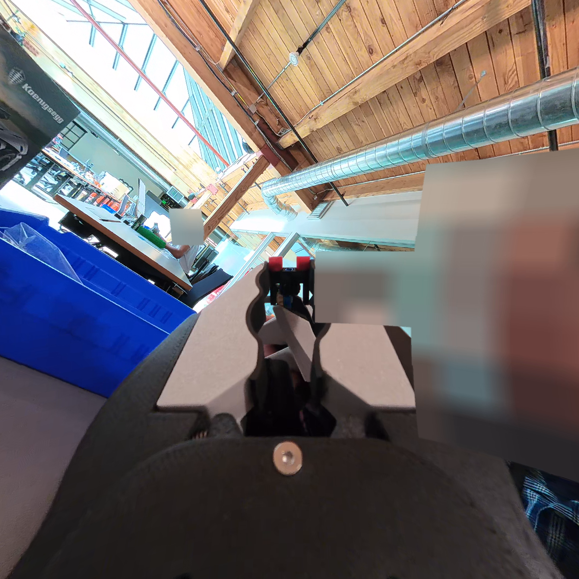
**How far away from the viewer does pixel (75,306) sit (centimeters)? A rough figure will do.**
approx. 25 cm

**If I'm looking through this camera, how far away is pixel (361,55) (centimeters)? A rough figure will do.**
approx. 241 cm

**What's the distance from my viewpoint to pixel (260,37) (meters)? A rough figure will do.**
approx. 2.93 m

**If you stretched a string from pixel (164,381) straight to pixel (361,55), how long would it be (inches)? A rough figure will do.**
approx. 134 in

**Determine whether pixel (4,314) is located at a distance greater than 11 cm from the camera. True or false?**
true

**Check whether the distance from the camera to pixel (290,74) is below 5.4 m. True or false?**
true

